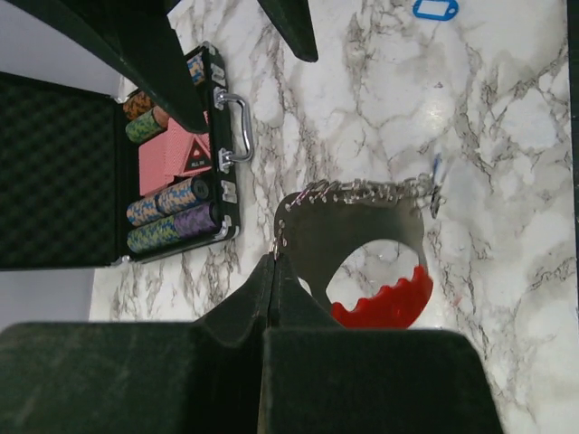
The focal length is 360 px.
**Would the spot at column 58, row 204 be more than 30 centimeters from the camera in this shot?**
yes

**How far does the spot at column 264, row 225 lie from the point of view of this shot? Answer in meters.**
~0.463 meters

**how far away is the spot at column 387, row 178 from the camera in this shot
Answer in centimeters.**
~38.5 centimeters

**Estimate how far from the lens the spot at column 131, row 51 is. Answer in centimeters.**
~17.1 centimeters

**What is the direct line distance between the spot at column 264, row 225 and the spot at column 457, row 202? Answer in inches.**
~9.1 inches

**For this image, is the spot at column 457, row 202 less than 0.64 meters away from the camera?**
yes

